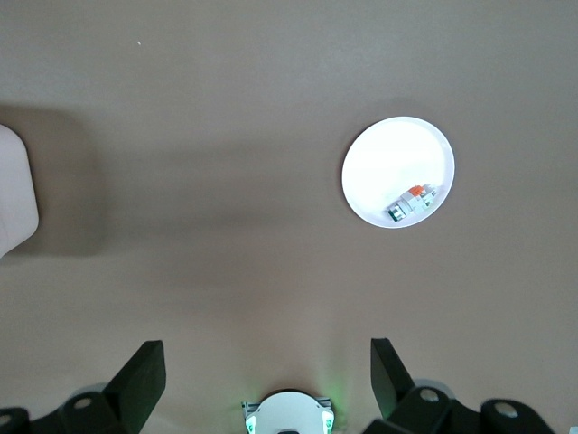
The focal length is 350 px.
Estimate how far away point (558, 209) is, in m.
0.612
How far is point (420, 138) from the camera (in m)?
0.565
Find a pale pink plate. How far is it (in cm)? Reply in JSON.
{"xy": [383, 159], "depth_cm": 57.5}
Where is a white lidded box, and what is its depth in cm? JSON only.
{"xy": [13, 194], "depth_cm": 52.0}
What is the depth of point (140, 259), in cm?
62.8
